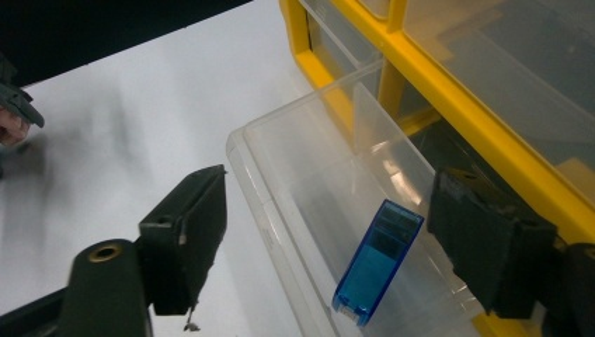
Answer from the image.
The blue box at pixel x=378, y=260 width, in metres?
0.020 metres.
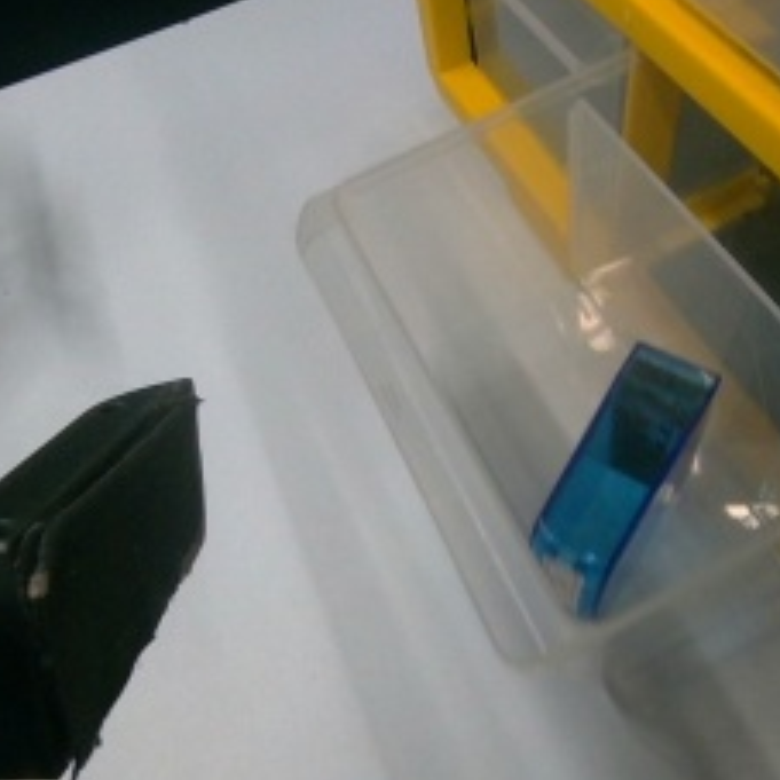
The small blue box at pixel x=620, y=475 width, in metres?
0.020 metres.
